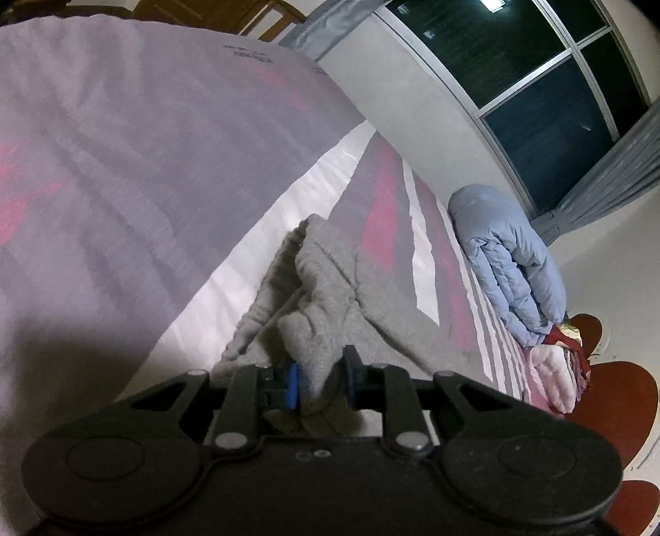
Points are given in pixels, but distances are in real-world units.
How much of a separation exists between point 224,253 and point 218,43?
391mm

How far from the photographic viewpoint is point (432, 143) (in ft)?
4.751

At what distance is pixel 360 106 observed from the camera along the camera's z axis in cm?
138.4

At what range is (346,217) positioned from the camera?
0.328m

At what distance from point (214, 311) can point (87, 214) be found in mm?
81

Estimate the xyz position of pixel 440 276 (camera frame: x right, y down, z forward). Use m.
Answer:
(0.203, -0.015, 0.501)

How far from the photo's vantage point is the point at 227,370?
0.423 ft

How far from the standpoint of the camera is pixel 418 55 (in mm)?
1194

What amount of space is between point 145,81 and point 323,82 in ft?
2.430

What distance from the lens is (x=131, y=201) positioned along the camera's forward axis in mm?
135

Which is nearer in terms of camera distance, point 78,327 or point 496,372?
point 78,327

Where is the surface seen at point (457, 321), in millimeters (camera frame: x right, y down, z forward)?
(209, 56, 443)

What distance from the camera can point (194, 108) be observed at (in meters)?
0.219

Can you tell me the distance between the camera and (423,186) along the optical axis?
1.030 metres

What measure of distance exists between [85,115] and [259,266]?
15.6cm

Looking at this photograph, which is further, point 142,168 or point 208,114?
point 208,114

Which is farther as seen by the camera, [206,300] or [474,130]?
[474,130]
